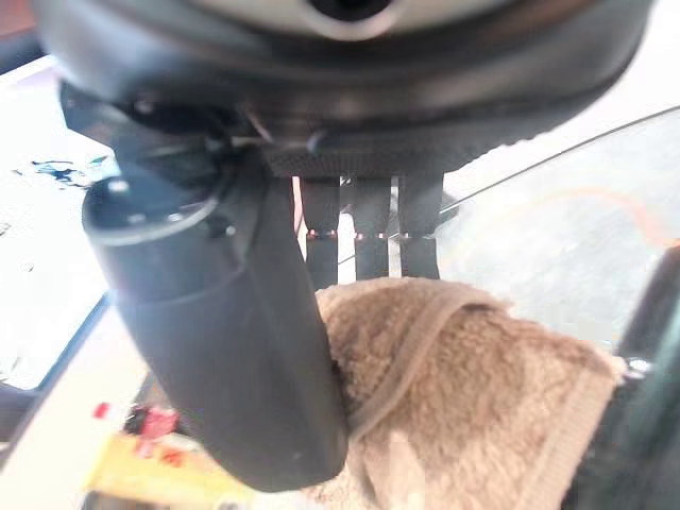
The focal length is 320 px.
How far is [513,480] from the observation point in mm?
64

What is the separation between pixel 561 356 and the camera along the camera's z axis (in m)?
0.066

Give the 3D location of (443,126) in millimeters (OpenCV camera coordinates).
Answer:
(17, -23, 53)

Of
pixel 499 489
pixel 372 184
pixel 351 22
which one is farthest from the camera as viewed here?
pixel 372 184

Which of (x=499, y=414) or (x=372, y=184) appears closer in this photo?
(x=499, y=414)

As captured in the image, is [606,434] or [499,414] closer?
[499,414]

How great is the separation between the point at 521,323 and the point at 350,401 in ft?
0.136

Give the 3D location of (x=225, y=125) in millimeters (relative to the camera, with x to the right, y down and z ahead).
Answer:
(-17, -22, 50)

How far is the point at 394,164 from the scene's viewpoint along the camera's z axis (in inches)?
2.64

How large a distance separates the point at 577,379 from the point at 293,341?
0.187 ft

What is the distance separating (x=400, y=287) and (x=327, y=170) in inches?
1.30

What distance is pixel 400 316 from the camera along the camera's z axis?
0.074 meters

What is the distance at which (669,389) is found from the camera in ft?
0.484

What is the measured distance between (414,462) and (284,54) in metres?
0.079

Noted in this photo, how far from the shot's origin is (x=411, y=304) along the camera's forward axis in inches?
2.92

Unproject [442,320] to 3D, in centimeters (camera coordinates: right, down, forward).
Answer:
(2.3, 1.2, 7.0)

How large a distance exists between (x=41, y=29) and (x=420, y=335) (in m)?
0.079

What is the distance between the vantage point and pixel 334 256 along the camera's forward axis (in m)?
0.132

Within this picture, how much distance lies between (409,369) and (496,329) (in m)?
0.021

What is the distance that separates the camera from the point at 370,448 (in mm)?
73

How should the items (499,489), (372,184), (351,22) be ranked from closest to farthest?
(351,22), (499,489), (372,184)

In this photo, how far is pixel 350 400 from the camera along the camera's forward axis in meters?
0.073
